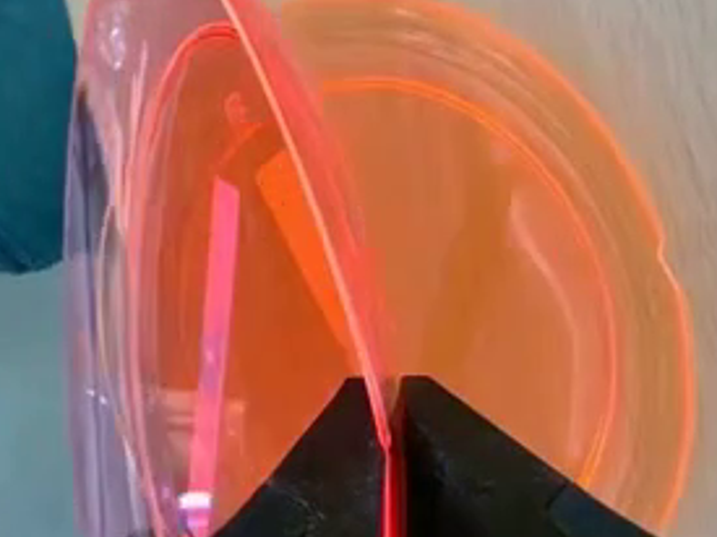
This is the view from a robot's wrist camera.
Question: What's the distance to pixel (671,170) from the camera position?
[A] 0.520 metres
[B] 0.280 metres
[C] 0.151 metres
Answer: [C] 0.151 metres

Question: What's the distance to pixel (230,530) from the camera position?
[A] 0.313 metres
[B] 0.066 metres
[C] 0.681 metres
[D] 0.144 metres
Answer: [B] 0.066 metres

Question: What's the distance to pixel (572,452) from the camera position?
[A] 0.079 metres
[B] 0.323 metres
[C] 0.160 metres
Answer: [C] 0.160 metres

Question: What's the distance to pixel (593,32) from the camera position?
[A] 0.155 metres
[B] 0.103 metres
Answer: [A] 0.155 metres

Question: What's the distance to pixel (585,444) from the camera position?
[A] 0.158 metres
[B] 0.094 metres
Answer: [A] 0.158 metres

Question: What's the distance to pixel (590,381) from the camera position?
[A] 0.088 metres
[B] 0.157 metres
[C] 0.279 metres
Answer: [B] 0.157 metres

